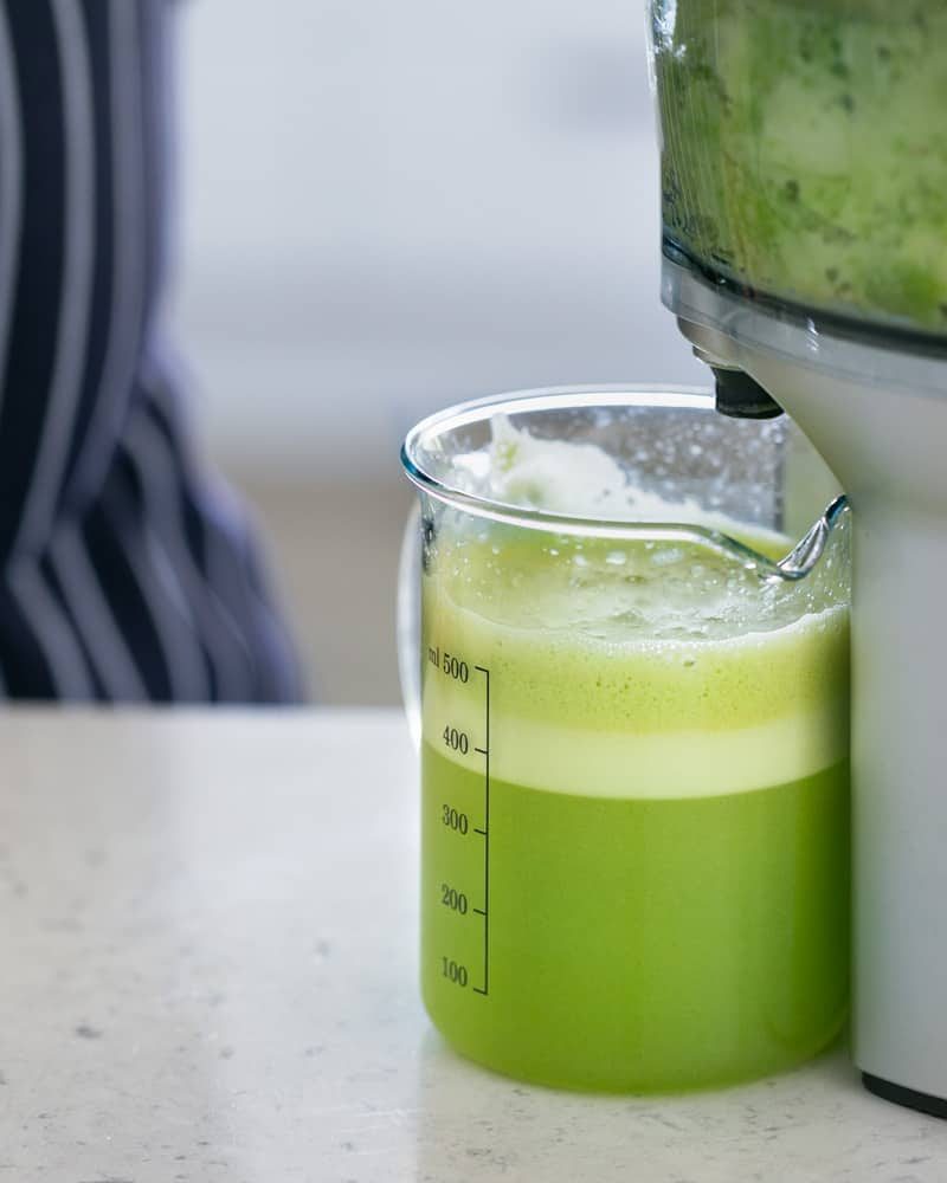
Figure out the length of the glass measuring jug. Give it in millimetres.
147

What's the length of the vector from the measuring jug spout at (813, 542) to the juicer nozzle at (728, 374)? Give it in millimetres.
40

The measuring jug spout at (813, 542) is how far from the camera? Give it in millimetres.
551

Looking at the picture, what's the actual width of the glass measuring jug? Give it in millimetres.
89

